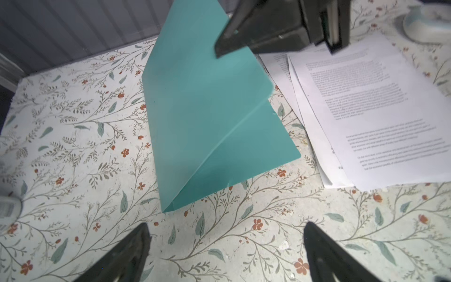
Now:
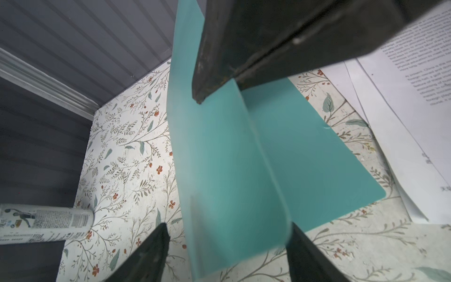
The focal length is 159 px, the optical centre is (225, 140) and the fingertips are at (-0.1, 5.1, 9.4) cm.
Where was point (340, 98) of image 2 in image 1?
[288, 108]
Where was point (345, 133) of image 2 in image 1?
[291, 132]
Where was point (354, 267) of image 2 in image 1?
[293, 219]
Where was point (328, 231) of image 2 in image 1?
[278, 198]
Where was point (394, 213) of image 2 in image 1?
[316, 183]
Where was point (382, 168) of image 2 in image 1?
[311, 156]
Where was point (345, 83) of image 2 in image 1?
[292, 98]
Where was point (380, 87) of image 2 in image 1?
[312, 104]
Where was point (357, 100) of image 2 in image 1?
[299, 111]
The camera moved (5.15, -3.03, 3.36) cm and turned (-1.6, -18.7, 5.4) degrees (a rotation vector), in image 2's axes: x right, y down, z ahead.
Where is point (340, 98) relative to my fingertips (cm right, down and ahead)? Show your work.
Match in image 1: (288, 108)
Lens distortion: small
With the camera's turn undone = (288, 108) rotated by (1.6, 18.7, -5.4) degrees = (356, 86)
Disparity in x = 356 - 340 = 16 px
Pixels from centre = 356 - 225 = 131 px
Depth = (focal length * move right - pixels from centre * move ahead) / disparity = (159 * 5.15 - 131 * 3.36) / 16 = (818.85 - 440.16) / 16 = 378.69 / 16 = 23.7 cm
Right of the camera: about 17.1 cm
Down from the camera: about -5.9 cm
Offset = (right, down, depth) - fingertips = (17.1, -5.9, 23.7) - (-0.1, 5.1, 9.4) = (17.2, -11.0, 14.3) cm
Between the fingers? no
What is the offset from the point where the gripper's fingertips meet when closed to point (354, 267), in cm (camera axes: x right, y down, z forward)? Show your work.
Match in image 1: (293, 219)
Lens distortion: small
With the camera's turn undone = (293, 219) rotated by (1.6, 18.7, -5.4) degrees = (375, 221)
Disparity in y = 221 - 267 = -46 px
Pixels from centre = 221 - 140 = 81 px
Depth = (focal length * move down - pixels from centre * move ahead) / disparity = (159 * (-3.03) - 81 * 3.36) / (-46) = (-481.77 - 272.16) / (-46) = -753.93 / (-46) = 16.4 cm
Right of the camera: about 13.4 cm
Down from the camera: about 12.3 cm
Offset = (right, down, depth) - fingertips = (13.4, 12.3, 16.4) - (-0.1, 5.1, 9.4) = (13.5, 7.2, 7.0) cm
Between the fingers? no
